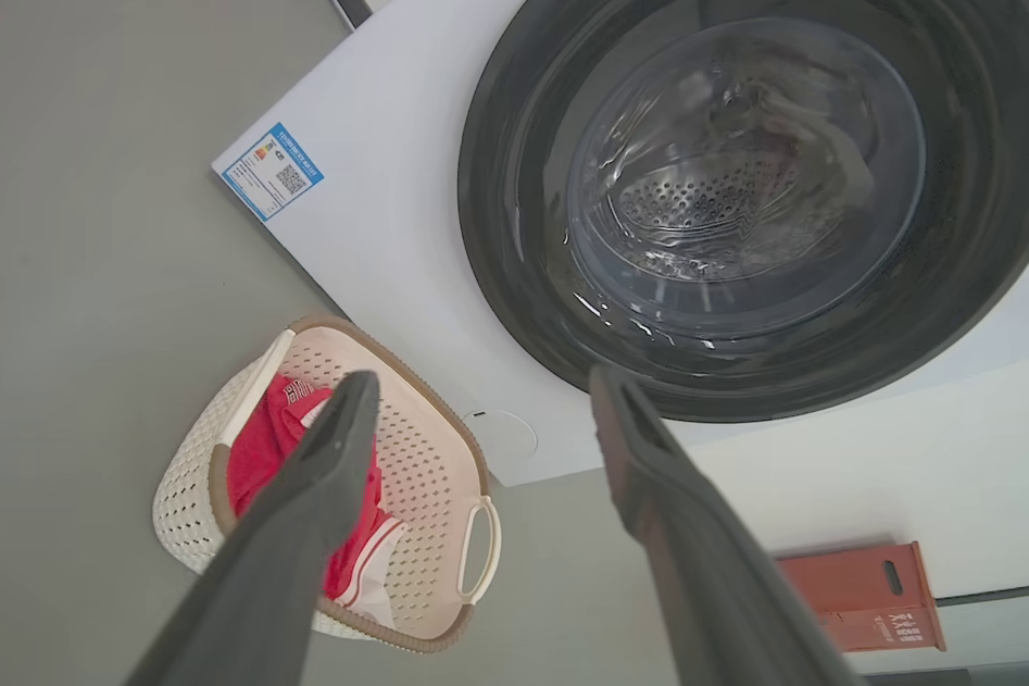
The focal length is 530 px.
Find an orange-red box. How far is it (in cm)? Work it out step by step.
Position in the image: (856, 594)
Edge pixels: (853, 547), (868, 650)
Size in pixels = √((868 − 853)² + (650 − 547)²) = 104 px
Actual size ≈ 28.9 cm
Distance = focal length × actual size / size in pixels = 530 × 28.9 / 104 = 147.3 cm
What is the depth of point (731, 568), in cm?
6.4
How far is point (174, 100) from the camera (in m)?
0.595
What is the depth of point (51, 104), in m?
0.484
